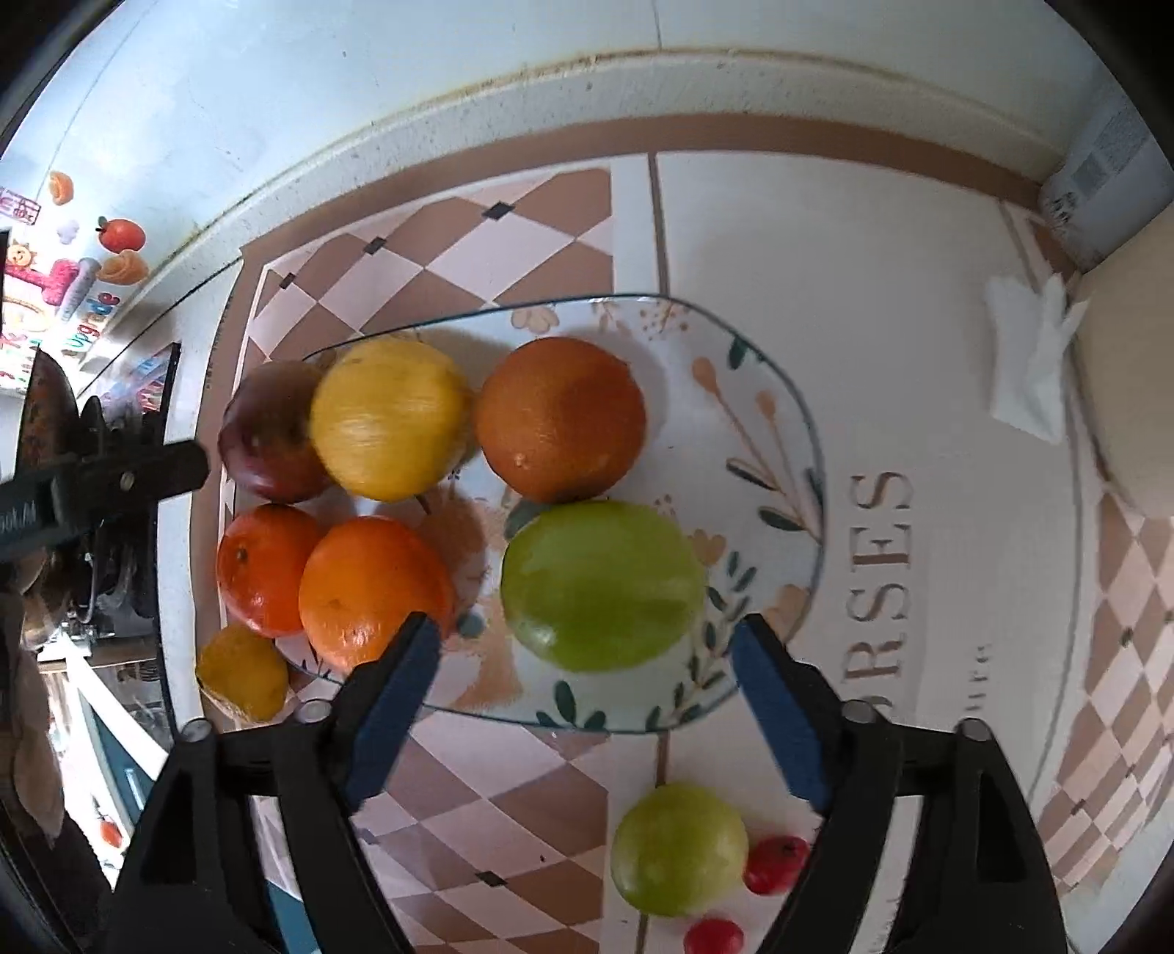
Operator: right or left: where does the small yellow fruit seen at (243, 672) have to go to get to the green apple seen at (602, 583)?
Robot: Right.
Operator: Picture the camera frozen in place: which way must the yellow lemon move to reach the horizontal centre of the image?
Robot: Right.
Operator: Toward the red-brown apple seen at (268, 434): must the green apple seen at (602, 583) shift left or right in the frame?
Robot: Left.
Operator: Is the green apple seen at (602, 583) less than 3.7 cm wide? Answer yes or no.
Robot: No.
